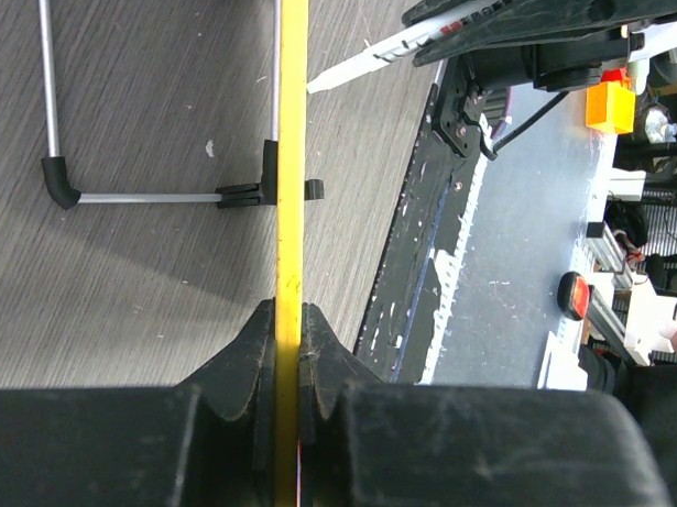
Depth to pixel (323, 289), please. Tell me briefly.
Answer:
Looks like 14.6in.
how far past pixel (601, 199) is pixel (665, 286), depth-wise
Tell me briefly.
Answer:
91.6in.
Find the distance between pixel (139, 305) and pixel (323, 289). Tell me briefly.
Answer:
5.9in
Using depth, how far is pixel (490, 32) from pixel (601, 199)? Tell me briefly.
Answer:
About 33.0in apart.
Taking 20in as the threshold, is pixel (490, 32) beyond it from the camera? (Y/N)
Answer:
N
